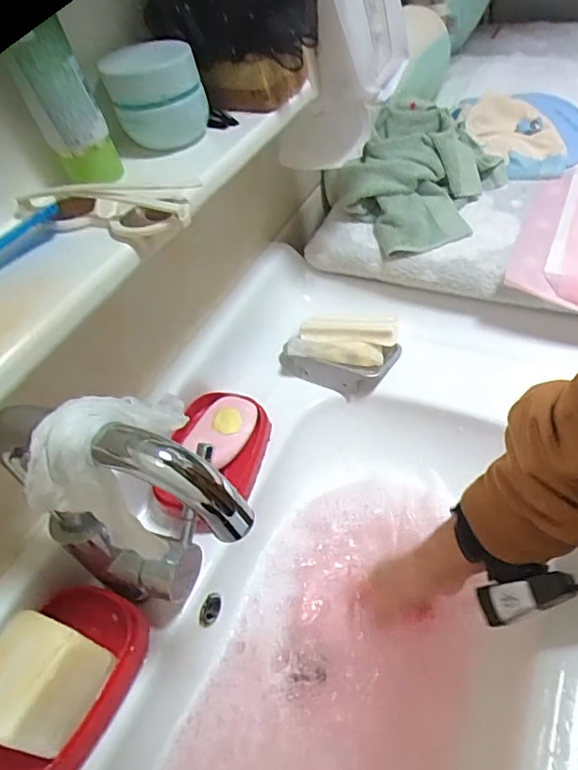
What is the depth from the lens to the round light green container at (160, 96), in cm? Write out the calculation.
Edges: (139, 43), (174, 151)
Physical size across the line of sight ≈ 8.4 cm
Size in pixels = √((174 − 139)² + (151 − 43)²) = 114 px
Focal length ≈ 540 px
Distance = focal length × physical size / size in pixels = 540 × 8.4 / 114 = 39.8 cm
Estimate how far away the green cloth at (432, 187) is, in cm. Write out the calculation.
Edges: (479, 145), (380, 253)
Physical size across the line of sight ≈ 18.3 cm
Size in pixels = √((479 − 380)² + (253 − 145)²) = 147 px
Distance = focal length × physical size / size in pixels = 540 × 18.3 / 147 = 67.2 cm
